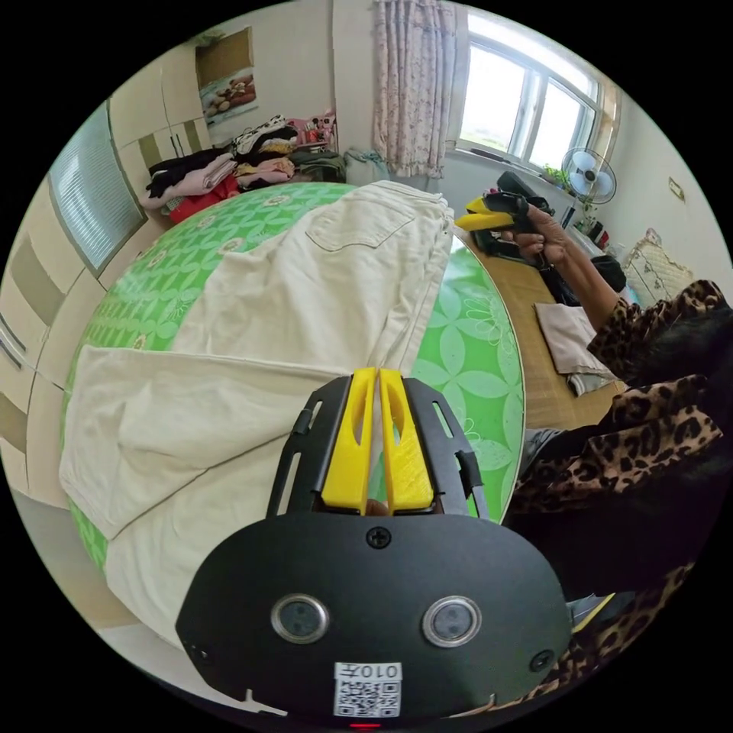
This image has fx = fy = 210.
Operator: Taking the spot at (385,340) as the closer one, how much farther is the spot at (485,240)? No need to be exact.
Robot: Around 0.67 meters deeper.
Operator: What is the distance between the camera and the spot at (211,418)? No need to be exact.
Robot: Looks like 0.21 meters.
Operator: What's the z-distance of the spot at (246,336) from the camera? No need to be exact.
Robot: I'd say 0.25 meters.
Operator: How much distance separates the camera from the spot at (360,227)? No need to be exact.
Robot: Somewhere near 0.36 meters.
Operator: What is the distance between the camera and the spot at (392,234)? No need to be exact.
Robot: That's 0.36 meters.
Operator: What is the depth value of the spot at (244,472)? No need to be exact.
Robot: Its depth is about 0.18 meters.
